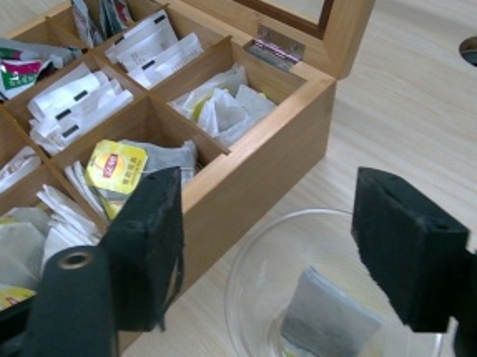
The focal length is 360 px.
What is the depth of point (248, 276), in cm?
14.0
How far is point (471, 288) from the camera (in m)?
0.067
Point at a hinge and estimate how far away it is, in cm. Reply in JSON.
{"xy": [273, 47], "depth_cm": 23.4}
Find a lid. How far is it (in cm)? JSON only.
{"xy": [306, 7], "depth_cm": 22.2}
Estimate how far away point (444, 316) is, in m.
0.073
